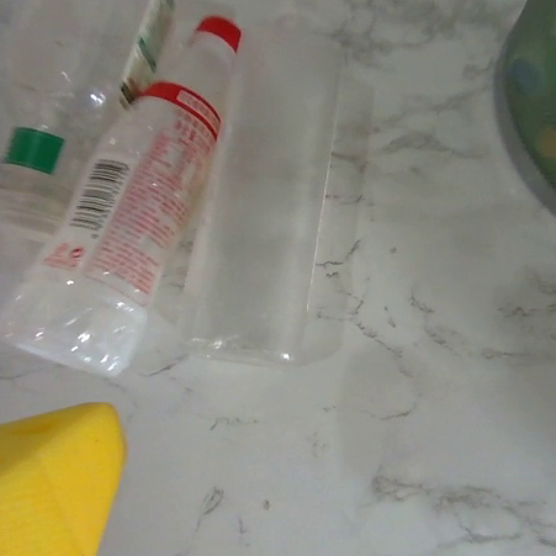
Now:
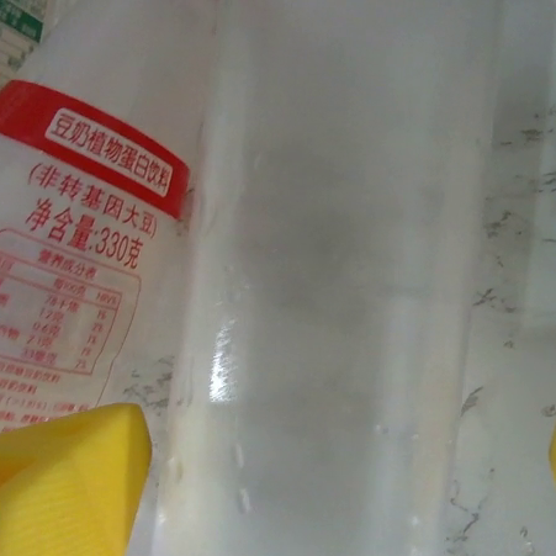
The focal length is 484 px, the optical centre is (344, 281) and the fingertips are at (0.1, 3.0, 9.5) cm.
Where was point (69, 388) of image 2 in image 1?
[184, 195]
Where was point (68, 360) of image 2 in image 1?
[187, 180]
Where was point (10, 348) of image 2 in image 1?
[167, 171]
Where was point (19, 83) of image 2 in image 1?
[165, 81]
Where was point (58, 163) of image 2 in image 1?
[183, 110]
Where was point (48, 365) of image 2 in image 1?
[179, 182]
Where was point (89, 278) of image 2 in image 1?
[194, 152]
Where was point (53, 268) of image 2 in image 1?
[183, 145]
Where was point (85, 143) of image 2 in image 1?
[192, 104]
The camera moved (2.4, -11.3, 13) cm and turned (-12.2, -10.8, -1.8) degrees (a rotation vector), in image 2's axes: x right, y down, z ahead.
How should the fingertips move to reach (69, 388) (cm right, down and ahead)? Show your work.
In image 1: (184, 195)
Lens distortion: small
Corrected for the turn = (184, 195) rotated by (12.2, 10.8, 1.8) degrees = (278, 85)
Shift in y = 85 - 388 = -303 px
Pixels from centre = 85 - 281 = -196 px
Depth = (focal length · move down - pixels from centre · move ahead) / shift = (484 · (-11.3) - (-196) · 13) / (-303) = (-5469.2 - (-2548)) / (-303) = -2921.2 / (-303) = 9.6 cm
Right of the camera = (x - centre x) · depth / focal length = (69 - 344) · 9.6 / 484 = -5.5 cm
Down from the camera = (y - centre y) · depth / focal length = (388 - 281) · 9.6 / 484 = 2.1 cm
Offset = (right, down, depth) - fingertips = (-5.5, 2.1, 9.6) - (0.1, 3.0, 9.5) = (-5.6, -0.9, 0.1) cm
Between the fingers? no
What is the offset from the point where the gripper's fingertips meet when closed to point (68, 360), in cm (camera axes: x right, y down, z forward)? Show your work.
In image 1: (187, 180)
Lens distortion: small
Corrected for the turn = (187, 180) rotated by (12.2, 10.8, 1.8) degrees = (281, 69)
Shift in y = 69 - 360 = -291 px
Pixels from centre = 69 - 281 = -212 px
Depth = (focal length · move down - pixels from centre · move ahead) / shift = (484 · (-11.3) - (-212) · 13) / (-291) = (-5469.2 - (-2756)) / (-291) = -2713.2 / (-291) = 9.3 cm
Right of the camera = (x - centre x) · depth / focal length = (68 - 344) · 9.3 / 484 = -5.3 cm
Down from the camera = (y - centre y) · depth / focal length = (360 - 281) · 9.3 / 484 = 1.5 cm
Offset = (right, down, depth) - fingertips = (-5.3, 1.5, 9.3) - (0.1, 3.0, 9.5) = (-5.4, -1.5, -0.2) cm
Between the fingers? no
